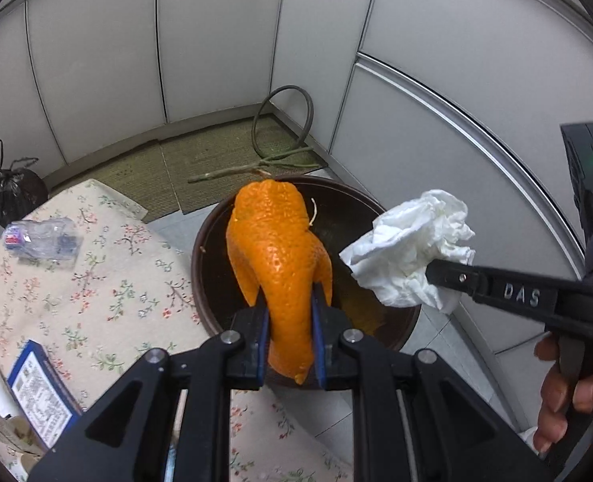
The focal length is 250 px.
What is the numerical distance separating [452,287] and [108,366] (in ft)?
1.001

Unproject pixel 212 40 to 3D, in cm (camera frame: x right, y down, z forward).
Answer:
(-25.4, -60.7, 53.2)

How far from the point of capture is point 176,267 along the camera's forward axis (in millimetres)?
253

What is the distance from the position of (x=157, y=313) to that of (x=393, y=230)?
23.2 cm

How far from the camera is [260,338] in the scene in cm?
7.6

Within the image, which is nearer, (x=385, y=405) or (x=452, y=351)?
(x=385, y=405)

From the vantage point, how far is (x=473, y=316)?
44.8 cm

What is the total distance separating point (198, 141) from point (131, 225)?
2.009ft

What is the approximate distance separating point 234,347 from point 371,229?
29.5 centimetres

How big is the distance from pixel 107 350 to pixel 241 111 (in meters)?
0.884

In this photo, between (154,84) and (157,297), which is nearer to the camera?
(157,297)

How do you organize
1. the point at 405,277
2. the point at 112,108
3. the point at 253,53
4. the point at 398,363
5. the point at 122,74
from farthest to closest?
the point at 253,53 → the point at 112,108 → the point at 122,74 → the point at 405,277 → the point at 398,363

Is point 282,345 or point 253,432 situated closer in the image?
point 282,345

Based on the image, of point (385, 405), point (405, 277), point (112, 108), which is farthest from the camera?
point (112, 108)

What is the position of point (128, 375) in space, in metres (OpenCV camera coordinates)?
(-0.048, 0.040, 0.051)

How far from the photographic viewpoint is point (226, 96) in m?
0.737

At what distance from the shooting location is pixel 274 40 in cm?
63.5

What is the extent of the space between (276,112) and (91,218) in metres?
0.829

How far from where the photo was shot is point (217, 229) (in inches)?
10.58

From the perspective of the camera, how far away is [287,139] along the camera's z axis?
0.846 meters

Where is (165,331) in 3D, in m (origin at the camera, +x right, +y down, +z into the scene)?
(-0.130, 0.093, 0.210)

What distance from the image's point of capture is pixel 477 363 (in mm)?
471

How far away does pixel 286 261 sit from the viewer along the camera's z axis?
0.101 meters
